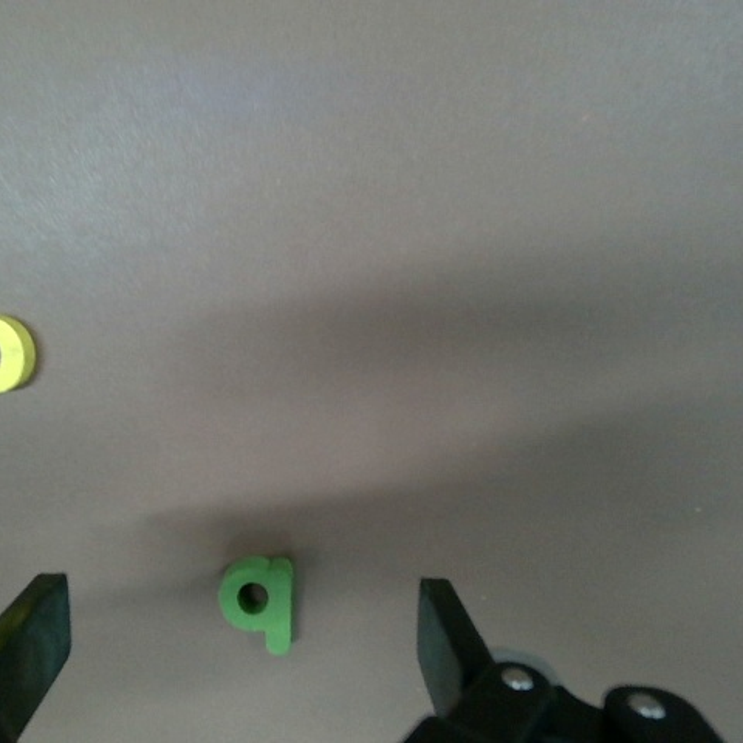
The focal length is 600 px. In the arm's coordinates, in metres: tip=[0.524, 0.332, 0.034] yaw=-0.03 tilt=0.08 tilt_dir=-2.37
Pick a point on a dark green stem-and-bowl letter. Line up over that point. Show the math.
Dark green stem-and-bowl letter: at (257, 595)
Where the gripper would land: (261, 534)
Error right in the image ≈ -0.002 m
Error up in the image ≈ -0.023 m
Image right, in the arm's axes = (cos(yaw), sin(yaw)) = (cos(-0.03), sin(-0.03)) = (1.000, -0.030)
Image up, in the arm's axes = (-sin(yaw), cos(yaw)) = (0.030, 1.000)
Move = error right * image right + error up * image up = -0.002 * (1.000, -0.030) + (-0.023) * (0.030, 1.000) = (-0.003, -0.023) m
New position = tip + move = (0.524, 0.332) + (-0.003, -0.023) = (0.521, 0.309) m
Length of the move = sqrt((-0.003)^2 + (-0.023)^2) = 0.023 m
Lined up to begin with (within 0.02 m)? 0.023 >= 0.02, so no
